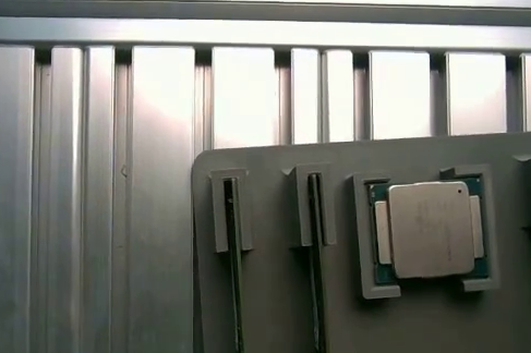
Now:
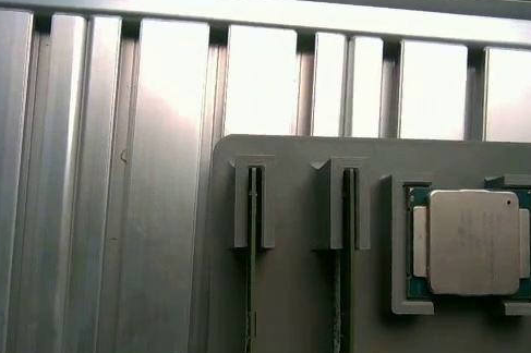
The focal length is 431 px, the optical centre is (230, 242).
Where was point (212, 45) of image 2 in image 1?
[198, 65]
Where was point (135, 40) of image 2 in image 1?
[128, 66]
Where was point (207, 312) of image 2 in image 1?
[208, 307]
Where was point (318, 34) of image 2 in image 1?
[294, 50]
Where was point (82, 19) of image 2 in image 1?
[78, 50]
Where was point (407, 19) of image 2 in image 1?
[371, 31]
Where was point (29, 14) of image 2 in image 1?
[31, 49]
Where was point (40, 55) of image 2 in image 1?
[43, 84]
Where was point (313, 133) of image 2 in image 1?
[293, 139]
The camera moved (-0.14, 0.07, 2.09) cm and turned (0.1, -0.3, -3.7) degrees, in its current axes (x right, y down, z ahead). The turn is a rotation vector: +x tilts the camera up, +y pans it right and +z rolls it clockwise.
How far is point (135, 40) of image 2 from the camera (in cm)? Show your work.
In image 1: (128, 66)
Lens distortion: small
Without the rotation = (128, 66) rotated by (-0.1, 0.3, 3.7) degrees = (142, 61)
Shift in y = 61 - 40 = 21 px
Pixels from centre = 61 - 242 = -181 px
Depth = (focal length * move down - pixels from centre * move ahead) / shift = (431 * 0.07 - (-181) * 2.09) / 21 = (30.17 - (-378.29)) / 21 = 408.46 / 21 = 19.5 cm
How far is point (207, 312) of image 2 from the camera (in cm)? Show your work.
In image 1: (208, 307)
Lens distortion: small
Without the rotation = (208, 307) rotated by (-0.1, 0.3, 3.7) degrees = (206, 306)
Shift in y = 306 - 312 = -6 px, too small to triangulate
Depth by eye: about 18.4 cm
